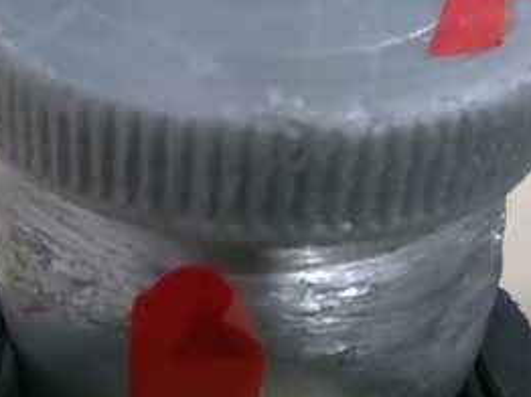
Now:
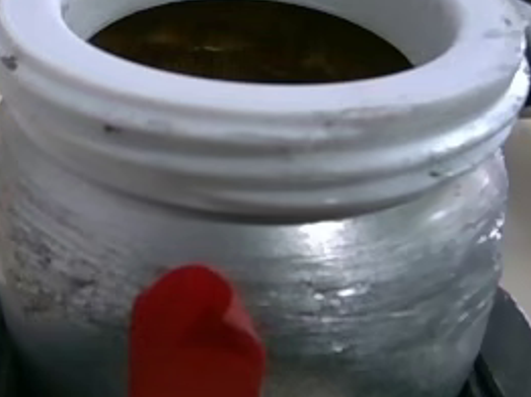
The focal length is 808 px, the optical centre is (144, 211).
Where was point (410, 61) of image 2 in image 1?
moved
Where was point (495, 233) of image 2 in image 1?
on the gripper
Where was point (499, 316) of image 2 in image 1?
on the gripper
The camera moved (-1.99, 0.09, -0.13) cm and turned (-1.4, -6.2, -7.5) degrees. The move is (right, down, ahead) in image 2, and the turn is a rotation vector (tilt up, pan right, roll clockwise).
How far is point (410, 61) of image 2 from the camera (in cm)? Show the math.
Match in image 1: it moved, so can't triangulate
Depth by eye ≈ 7.0 cm
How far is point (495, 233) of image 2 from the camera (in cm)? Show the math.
Match in image 1: it moves with the camera, so can't triangulate
Depth by eye ≈ 6.4 cm
